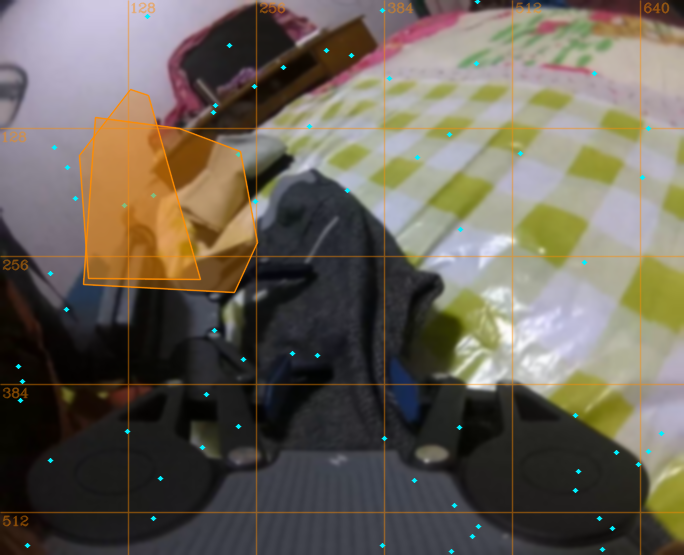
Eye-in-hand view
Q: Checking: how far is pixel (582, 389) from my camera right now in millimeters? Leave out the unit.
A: 144
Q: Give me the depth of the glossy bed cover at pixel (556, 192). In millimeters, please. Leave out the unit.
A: 238
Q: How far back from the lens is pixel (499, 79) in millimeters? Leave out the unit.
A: 404
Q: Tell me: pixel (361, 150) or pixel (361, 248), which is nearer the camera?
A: pixel (361, 248)
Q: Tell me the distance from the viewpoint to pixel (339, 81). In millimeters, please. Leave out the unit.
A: 921
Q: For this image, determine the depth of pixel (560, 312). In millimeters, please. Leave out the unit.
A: 183
